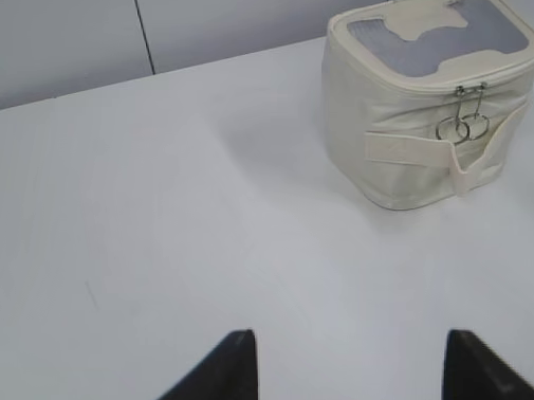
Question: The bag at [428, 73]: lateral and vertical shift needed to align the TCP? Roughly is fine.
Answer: 67mm to the right / 39mm up

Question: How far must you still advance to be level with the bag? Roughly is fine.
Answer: ~334mm

